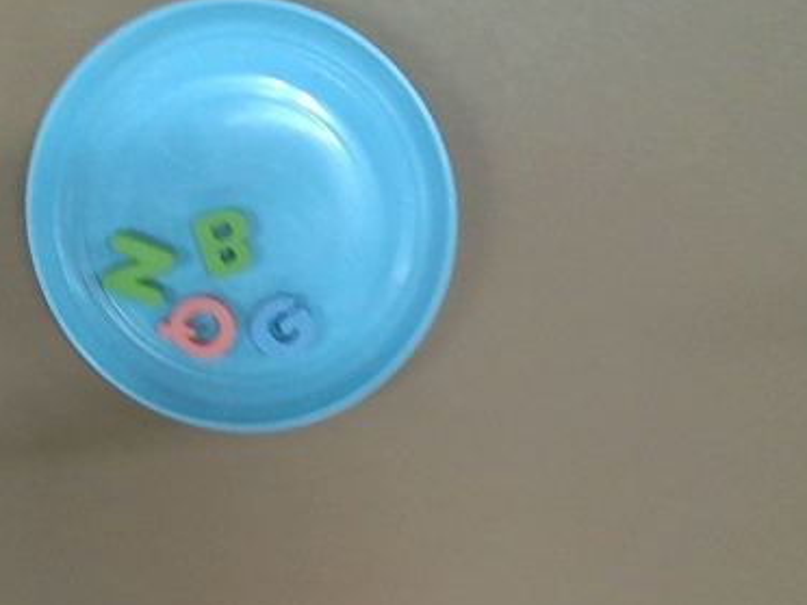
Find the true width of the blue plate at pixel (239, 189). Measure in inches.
7.7 in

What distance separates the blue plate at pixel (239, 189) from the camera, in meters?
0.402 m

